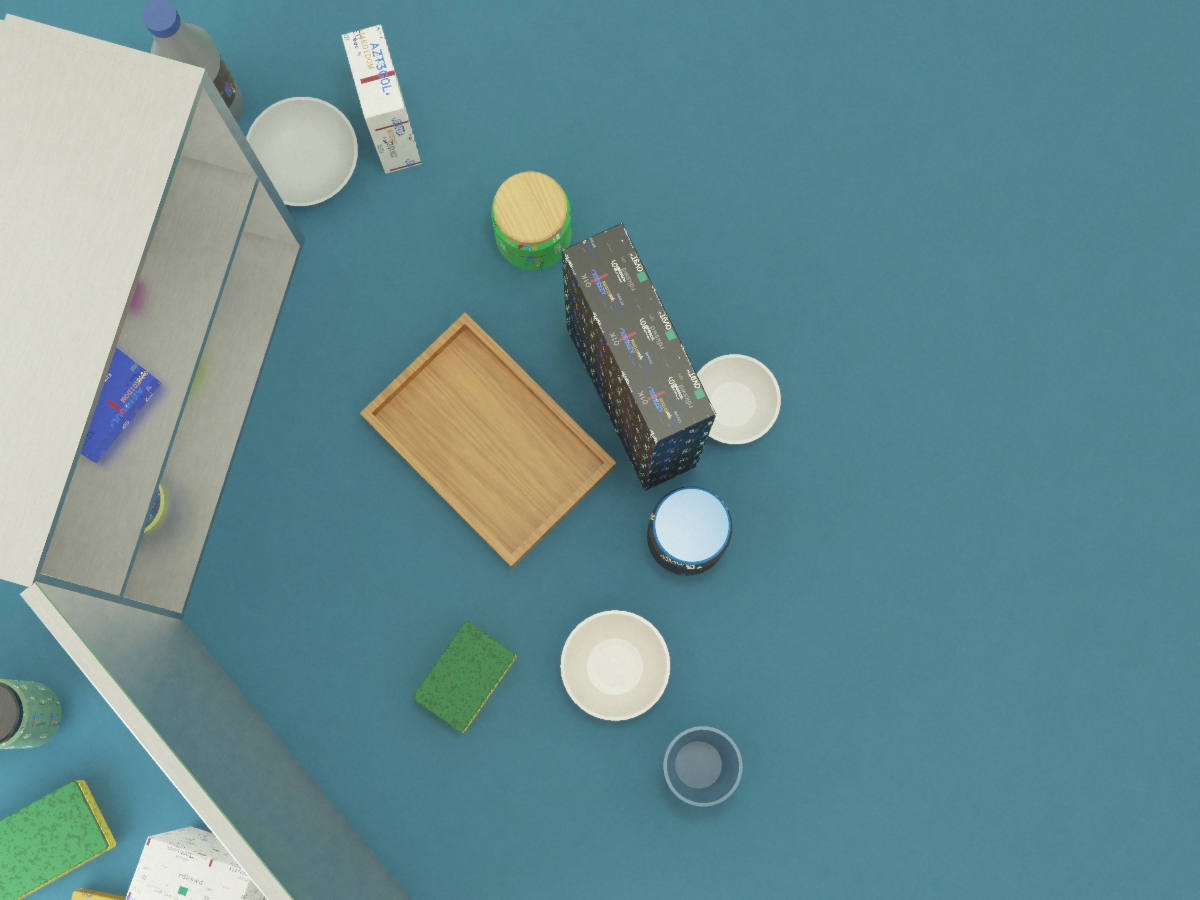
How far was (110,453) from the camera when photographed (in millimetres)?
1530

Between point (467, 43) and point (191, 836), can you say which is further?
point (467, 43)

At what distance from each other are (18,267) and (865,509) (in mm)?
835

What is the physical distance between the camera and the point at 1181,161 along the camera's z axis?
5.973ft

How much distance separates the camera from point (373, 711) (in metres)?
1.736

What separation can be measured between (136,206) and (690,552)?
600mm

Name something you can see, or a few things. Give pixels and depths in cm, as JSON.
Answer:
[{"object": "box", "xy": [381, 98], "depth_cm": 165.4}, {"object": "sponge", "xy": [464, 676], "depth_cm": 171.2}]

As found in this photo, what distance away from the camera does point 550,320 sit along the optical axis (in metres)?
1.794

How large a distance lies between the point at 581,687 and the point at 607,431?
0.820ft

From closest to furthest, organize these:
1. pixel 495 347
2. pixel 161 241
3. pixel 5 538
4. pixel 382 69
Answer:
1. pixel 5 538
2. pixel 161 241
3. pixel 382 69
4. pixel 495 347

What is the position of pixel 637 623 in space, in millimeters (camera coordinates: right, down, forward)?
(35, 164, 1722)

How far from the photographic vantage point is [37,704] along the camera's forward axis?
5.438 ft

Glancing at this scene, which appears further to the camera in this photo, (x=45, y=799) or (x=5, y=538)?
(x=45, y=799)

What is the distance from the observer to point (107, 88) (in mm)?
1339

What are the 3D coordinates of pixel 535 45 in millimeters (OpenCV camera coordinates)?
(-65, -408, 1837)

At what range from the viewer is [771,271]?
5.913 ft

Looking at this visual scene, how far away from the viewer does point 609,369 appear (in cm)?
156.0

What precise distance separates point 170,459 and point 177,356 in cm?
24.2
